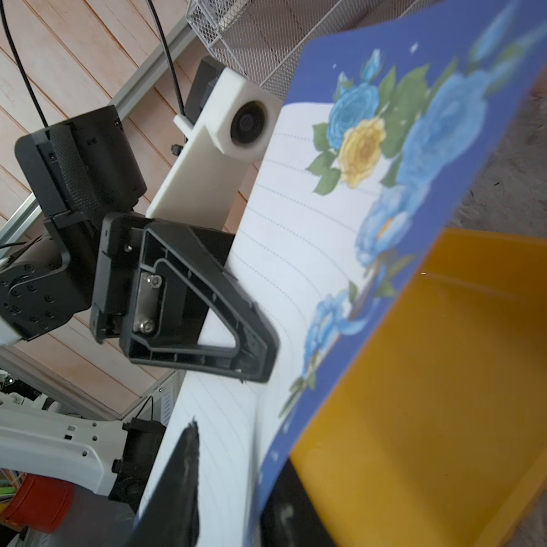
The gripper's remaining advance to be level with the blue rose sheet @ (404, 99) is 1.5 centimetres.
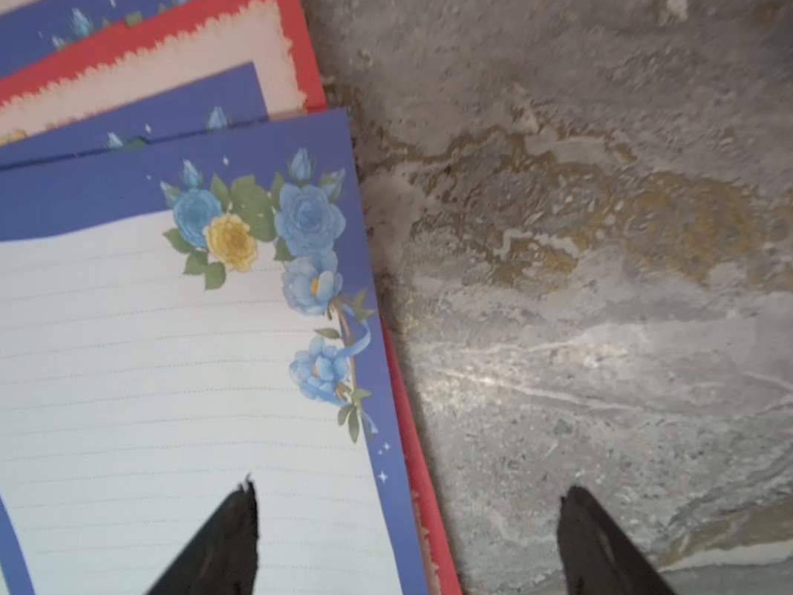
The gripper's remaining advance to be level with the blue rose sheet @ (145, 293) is 7.4 centimetres.
